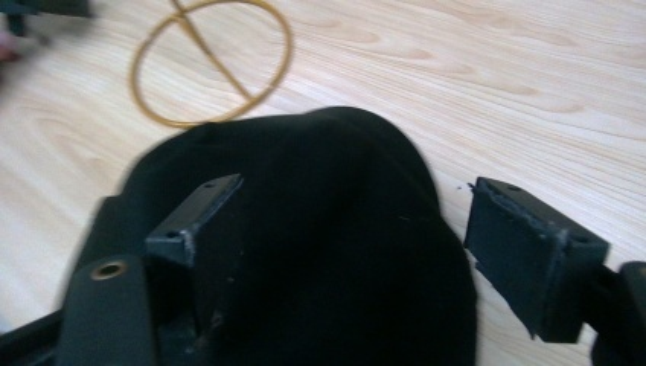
Distance of the spot at (28,154) from the lens?
30.9cm
Distance of the spot at (192,22) from the lens?
35.2cm
Distance of the spot at (561,26) from the lens?
28.0cm
